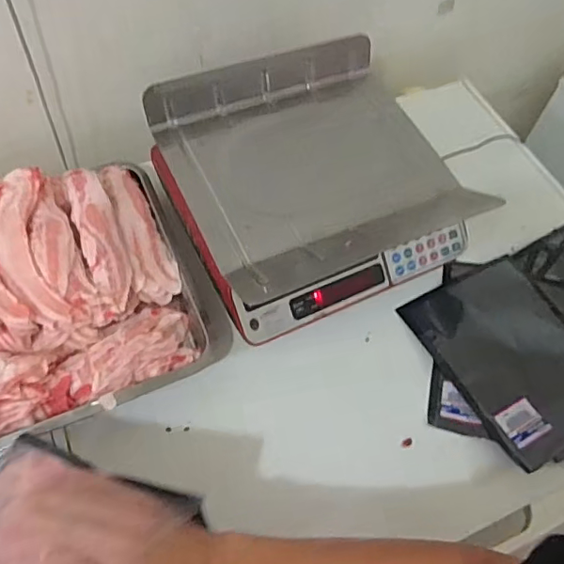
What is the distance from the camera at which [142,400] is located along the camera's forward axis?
614mm

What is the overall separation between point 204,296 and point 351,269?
18.7cm

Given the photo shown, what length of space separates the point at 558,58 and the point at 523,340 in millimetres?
746

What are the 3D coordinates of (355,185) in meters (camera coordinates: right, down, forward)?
(0.097, -0.127, 0.702)

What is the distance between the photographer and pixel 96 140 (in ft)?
2.70

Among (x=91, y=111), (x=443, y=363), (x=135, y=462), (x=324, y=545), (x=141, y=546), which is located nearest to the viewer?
(x=141, y=546)

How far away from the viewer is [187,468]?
0.62 meters

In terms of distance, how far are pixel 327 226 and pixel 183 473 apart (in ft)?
1.12

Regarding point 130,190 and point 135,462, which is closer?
point 135,462

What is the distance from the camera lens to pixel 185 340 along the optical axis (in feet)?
2.18

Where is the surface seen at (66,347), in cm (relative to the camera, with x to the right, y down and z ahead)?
(-25.9, 7.8, 64.0)

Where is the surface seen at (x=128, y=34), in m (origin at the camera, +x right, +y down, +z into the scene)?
(-0.206, -0.331, 0.714)

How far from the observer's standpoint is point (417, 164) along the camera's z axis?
0.72 meters

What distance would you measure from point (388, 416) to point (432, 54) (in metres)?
0.63

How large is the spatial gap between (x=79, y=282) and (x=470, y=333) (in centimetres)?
49.6

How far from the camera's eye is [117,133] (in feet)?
2.70

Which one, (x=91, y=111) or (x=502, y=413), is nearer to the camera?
(x=502, y=413)

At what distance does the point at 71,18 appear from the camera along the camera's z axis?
0.66 metres

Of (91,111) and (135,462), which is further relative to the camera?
(91,111)

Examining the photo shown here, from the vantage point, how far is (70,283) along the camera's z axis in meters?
0.62

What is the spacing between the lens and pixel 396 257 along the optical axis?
27.59 inches

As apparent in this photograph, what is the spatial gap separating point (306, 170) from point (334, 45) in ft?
0.67

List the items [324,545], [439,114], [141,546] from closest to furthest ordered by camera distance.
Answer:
[141,546], [324,545], [439,114]
